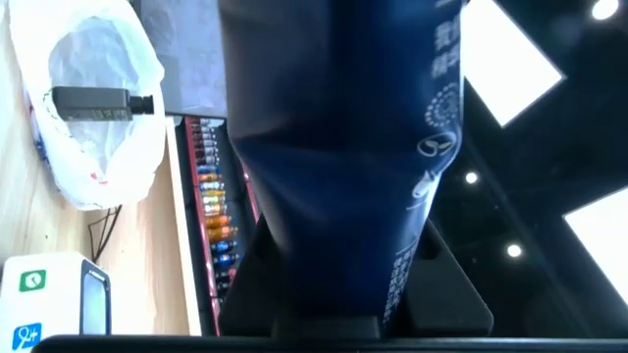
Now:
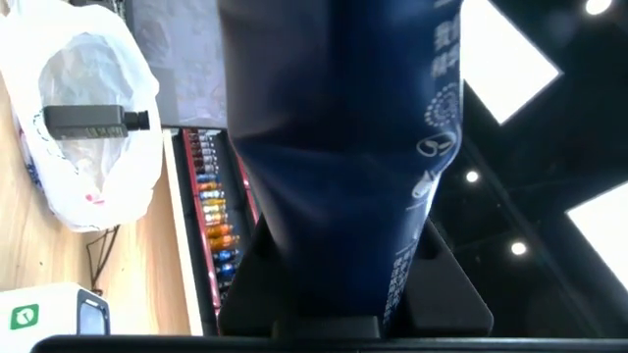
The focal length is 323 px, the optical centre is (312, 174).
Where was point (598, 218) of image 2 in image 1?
[595, 223]
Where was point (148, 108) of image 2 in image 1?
[153, 93]
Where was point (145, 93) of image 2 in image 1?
[150, 79]
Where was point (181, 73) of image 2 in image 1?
[185, 61]
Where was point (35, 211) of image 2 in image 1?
[42, 186]
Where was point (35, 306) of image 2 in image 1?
[43, 271]
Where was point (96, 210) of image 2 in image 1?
[100, 189]
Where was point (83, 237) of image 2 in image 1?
[86, 216]
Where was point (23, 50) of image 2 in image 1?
[34, 30]
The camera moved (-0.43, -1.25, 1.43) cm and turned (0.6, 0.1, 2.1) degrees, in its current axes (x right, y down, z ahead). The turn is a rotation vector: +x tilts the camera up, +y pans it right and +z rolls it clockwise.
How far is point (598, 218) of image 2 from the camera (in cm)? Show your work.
Match in image 1: (595, 223)
Lens distortion: small
Corrected for the turn = (595, 223) rotated by (-0.6, -0.1, -2.1) degrees = (596, 216)
Parallax in x = 596 - 598 = -2 px, too small to triangulate
Depth by eye ≈ 226.8 cm
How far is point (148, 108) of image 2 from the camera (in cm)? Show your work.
Match in image 1: (153, 93)
Lens distortion: small
Corrected for the turn = (153, 93) rotated by (-0.6, -0.1, -2.1) degrees = (150, 102)
Parallax in y = 102 - 108 = -6 px, too small to triangulate
Depth by eye ≈ 59.5 cm
